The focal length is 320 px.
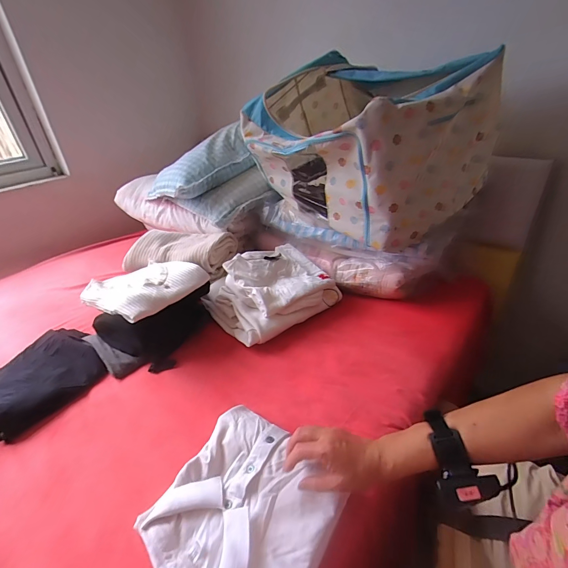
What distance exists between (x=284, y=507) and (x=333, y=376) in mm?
285

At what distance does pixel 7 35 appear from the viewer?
1093mm

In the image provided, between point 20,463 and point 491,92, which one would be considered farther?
point 491,92

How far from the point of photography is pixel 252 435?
53.0cm

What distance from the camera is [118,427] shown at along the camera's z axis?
624 mm

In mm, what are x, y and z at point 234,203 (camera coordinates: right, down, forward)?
(-151, -247, 989)

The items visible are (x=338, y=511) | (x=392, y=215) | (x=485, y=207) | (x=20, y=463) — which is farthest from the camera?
(x=485, y=207)

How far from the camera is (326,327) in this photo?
2.708 feet

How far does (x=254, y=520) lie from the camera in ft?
1.475

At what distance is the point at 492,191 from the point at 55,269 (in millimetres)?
1419

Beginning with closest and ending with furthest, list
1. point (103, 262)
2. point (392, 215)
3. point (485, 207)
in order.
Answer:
point (392, 215)
point (485, 207)
point (103, 262)

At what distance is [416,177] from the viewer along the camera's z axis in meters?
0.736

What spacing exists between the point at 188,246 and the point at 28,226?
864 mm

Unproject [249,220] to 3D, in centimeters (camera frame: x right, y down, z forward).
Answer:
(-11.8, -21.3, 108.3)

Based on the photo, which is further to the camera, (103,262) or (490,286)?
(103,262)

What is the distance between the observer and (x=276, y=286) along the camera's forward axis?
840mm

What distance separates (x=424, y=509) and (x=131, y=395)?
0.720 meters

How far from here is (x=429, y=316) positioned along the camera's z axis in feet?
2.729

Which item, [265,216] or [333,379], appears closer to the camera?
[333,379]

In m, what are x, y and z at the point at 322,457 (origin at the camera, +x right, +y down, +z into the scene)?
(0.050, 0.229, 0.423)

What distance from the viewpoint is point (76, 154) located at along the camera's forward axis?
1.329 meters

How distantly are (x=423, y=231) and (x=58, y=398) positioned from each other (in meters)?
0.897

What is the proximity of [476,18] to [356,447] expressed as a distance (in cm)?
110.3
